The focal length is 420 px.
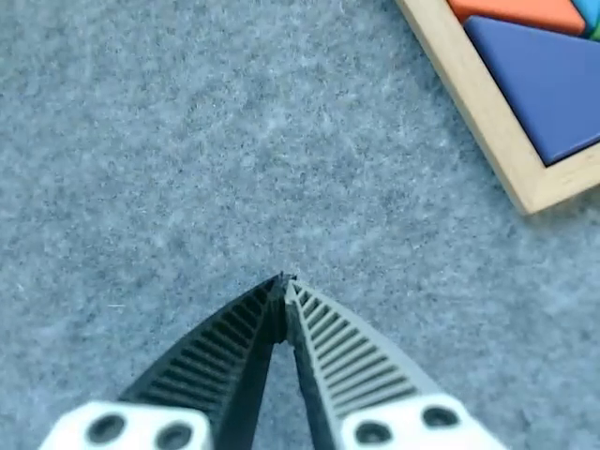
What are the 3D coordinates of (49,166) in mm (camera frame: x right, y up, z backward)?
(-93, 23, -158)

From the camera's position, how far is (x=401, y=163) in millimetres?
134

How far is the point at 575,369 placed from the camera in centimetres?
12.2

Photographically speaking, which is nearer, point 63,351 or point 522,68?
point 522,68

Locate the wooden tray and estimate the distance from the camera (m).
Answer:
(487, 123), 0.124 m

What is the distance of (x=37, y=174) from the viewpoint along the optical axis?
158mm

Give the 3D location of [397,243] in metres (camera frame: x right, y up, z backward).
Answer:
(0.031, -0.005, -0.133)

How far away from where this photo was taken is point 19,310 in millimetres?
156

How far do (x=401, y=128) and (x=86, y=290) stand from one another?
4.80 inches

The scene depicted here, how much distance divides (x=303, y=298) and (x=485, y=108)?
0.077 m

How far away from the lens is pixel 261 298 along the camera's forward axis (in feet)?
0.391

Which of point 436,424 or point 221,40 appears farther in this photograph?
point 221,40

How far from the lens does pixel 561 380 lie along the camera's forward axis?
123mm

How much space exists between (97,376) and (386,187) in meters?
0.119

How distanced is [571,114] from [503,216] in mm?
33

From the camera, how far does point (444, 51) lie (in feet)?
0.417

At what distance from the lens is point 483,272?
12.8 centimetres

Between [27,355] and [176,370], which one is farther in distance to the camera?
[27,355]
